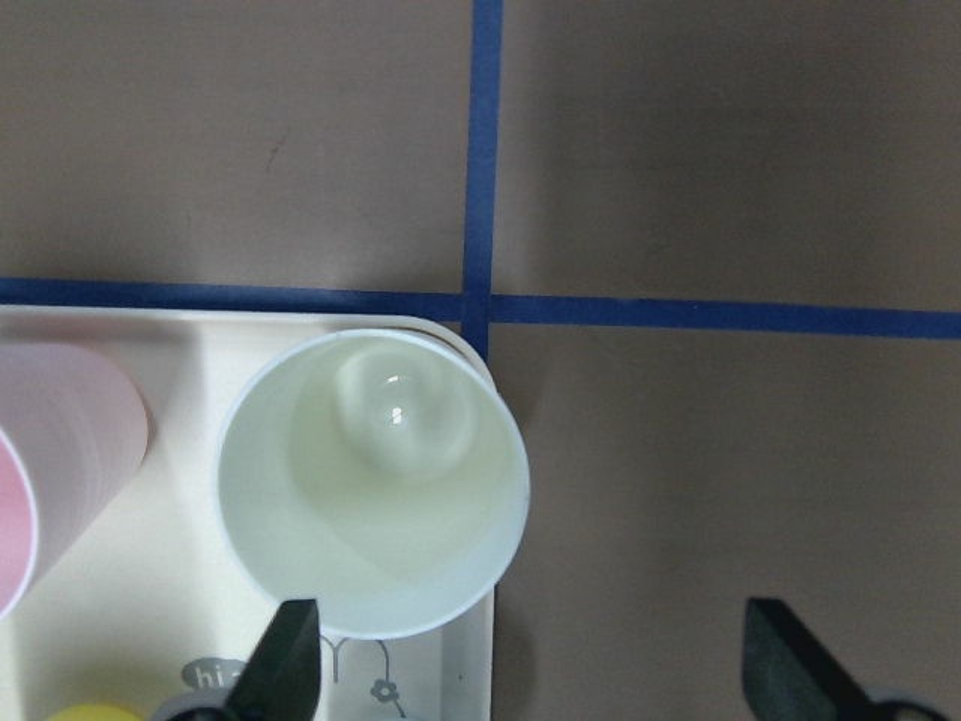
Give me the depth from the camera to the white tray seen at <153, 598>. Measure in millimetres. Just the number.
261
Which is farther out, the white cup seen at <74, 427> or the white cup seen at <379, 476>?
white cup seen at <379, 476>
